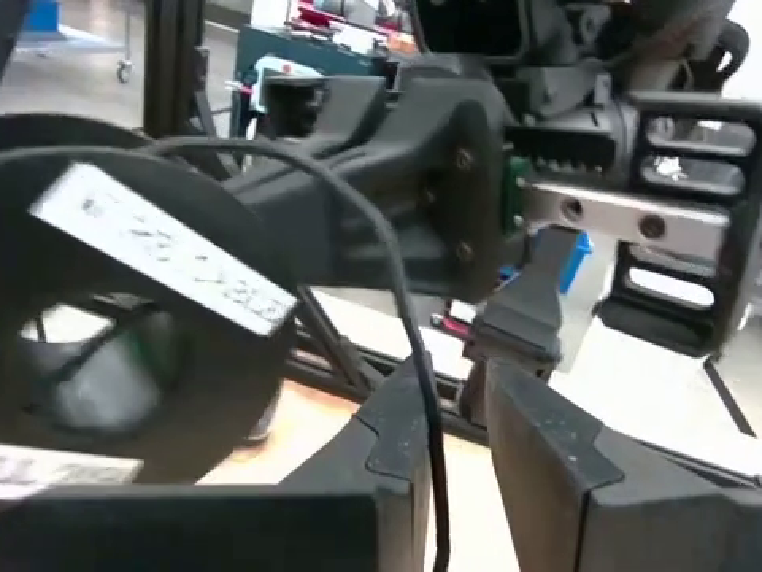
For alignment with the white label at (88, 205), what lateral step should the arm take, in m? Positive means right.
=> -0.053
